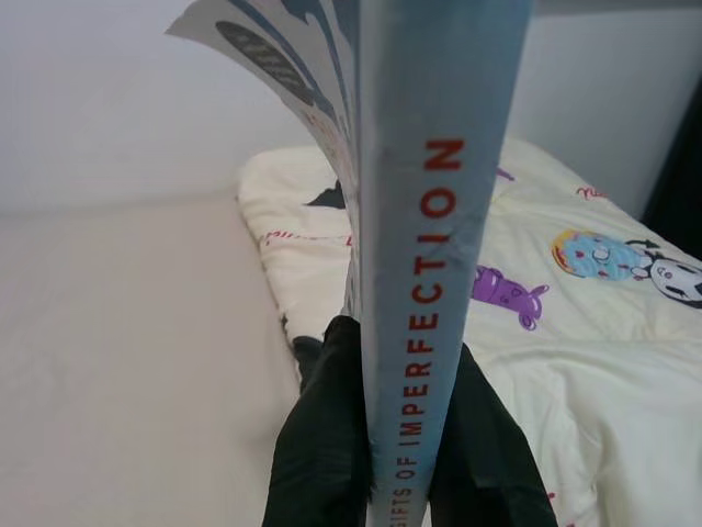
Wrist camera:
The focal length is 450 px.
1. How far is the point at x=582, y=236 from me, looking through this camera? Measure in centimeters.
66.1 cm
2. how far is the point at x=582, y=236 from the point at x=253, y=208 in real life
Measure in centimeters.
50.6 cm
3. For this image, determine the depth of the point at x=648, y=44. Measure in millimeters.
933 mm
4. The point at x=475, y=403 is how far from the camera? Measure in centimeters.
7.0 cm
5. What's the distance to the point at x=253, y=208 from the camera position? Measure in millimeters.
718 mm
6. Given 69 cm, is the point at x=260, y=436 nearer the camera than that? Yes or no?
Yes
